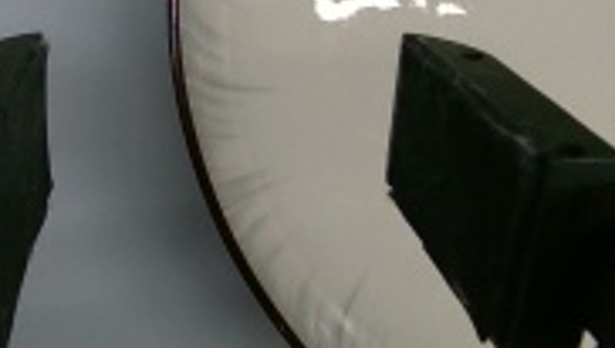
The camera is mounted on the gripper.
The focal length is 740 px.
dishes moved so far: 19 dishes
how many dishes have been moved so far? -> 19 dishes
Which is at less depth: the surface at (315, 278) or the plate at pixel (542, 25)? -> surface at (315, 278)
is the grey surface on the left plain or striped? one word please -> plain
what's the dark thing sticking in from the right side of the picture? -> it's one of the gripper's black fingers.
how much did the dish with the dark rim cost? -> can't tell from the photo
Measure the plate at pixel (542, 25) to the surface at (106, 332), straight line. I need it in metres. Leave out the unit. -> 0.129
